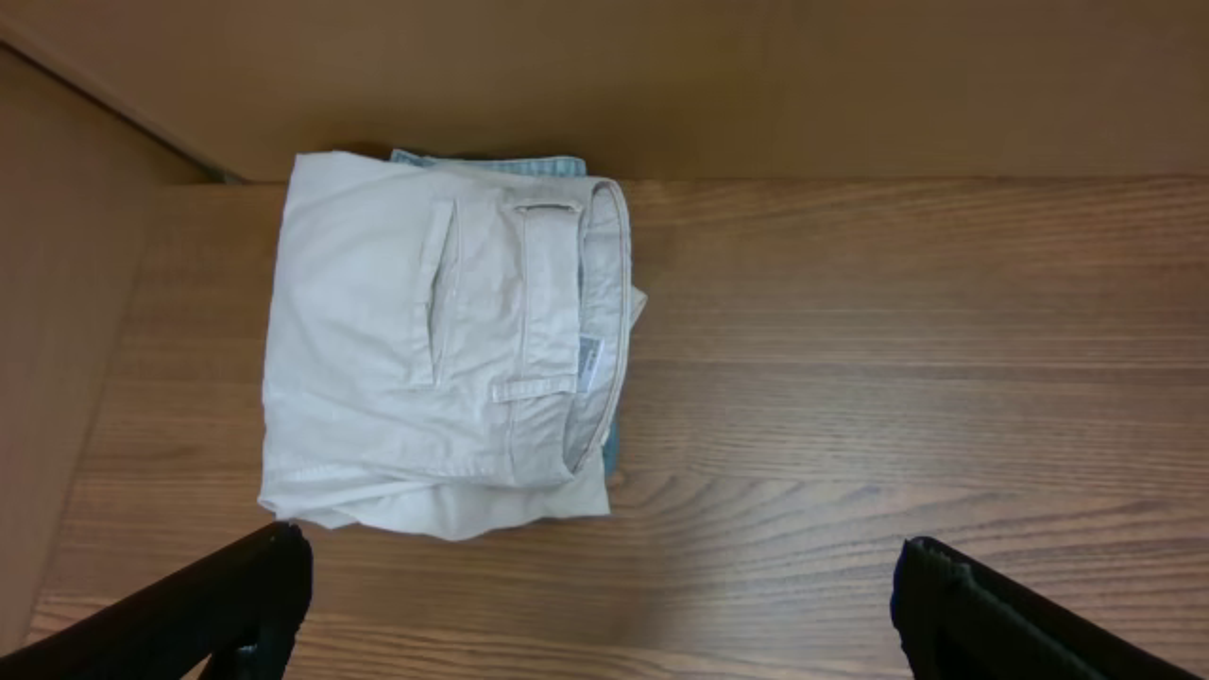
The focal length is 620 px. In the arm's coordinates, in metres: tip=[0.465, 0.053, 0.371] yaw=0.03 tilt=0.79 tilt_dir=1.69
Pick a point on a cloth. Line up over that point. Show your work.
Cloth: at (439, 405)
Where the gripper would land: (651, 551)
Error right in the image ≈ -0.134 m
Error up in the image ≈ 0.089 m
Image right, in the arm's axes = (cos(yaw), sin(yaw)) = (cos(0.03), sin(0.03)) = (1.000, 0.030)
Image up, in the arm's axes = (-sin(yaw), cos(yaw)) = (-0.030, 1.000)
Move = error right × image right + error up × image up = -0.134 × (1.000, 0.030) + 0.089 × (-0.030, 1.000) = (-0.137, 0.085) m
Goal = tip + move = (0.465, 0.053) + (-0.137, 0.085) = (0.328, 0.138) m
Distance to move = √((-0.137)² + 0.085²) = 0.161 m
Lined up before the move (within 0.02 m)? 0.161 ≥ 0.02, so no
